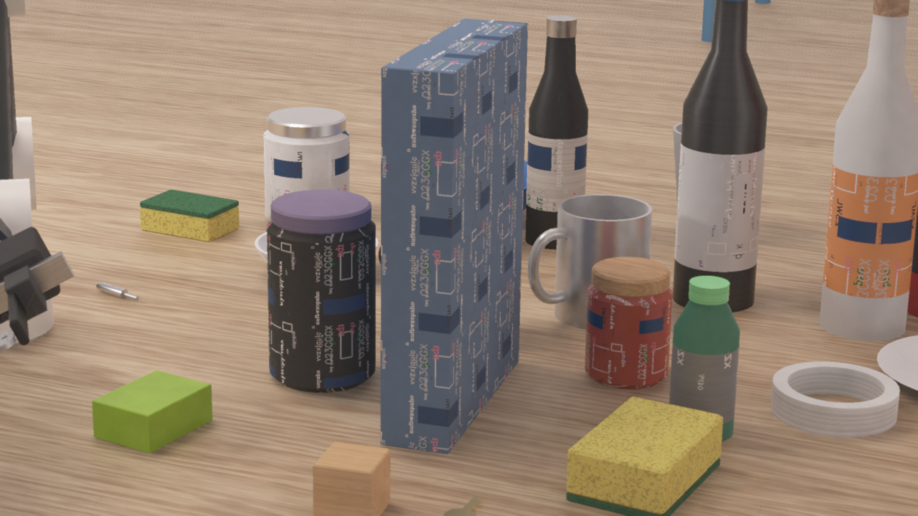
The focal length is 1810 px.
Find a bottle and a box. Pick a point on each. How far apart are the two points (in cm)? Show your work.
Bottle: pixel (706, 352), depth ≈ 135.5 cm
Box: pixel (450, 228), depth ≈ 129.6 cm
Offset in the image plane ≈ 21.3 cm
Depth offset = 135.5 − 129.6 = 5.9 cm
Straight-line distance = √(offset in the image plane² + depth offset²) = √(21.3² + 5.9²) = 22.1 cm
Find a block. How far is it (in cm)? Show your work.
Pixel: (351, 481)
Edges: (313, 478), (389, 478)
Apparent span = 389 − 313 = 76 px
Real span ≈ 5.5 cm
Depth = focal length × real span / apparent span = 1810 × 5.5 / 76 = 131.0 cm
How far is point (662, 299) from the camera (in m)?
1.460
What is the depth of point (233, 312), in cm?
164.0
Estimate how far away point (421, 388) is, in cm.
134.1
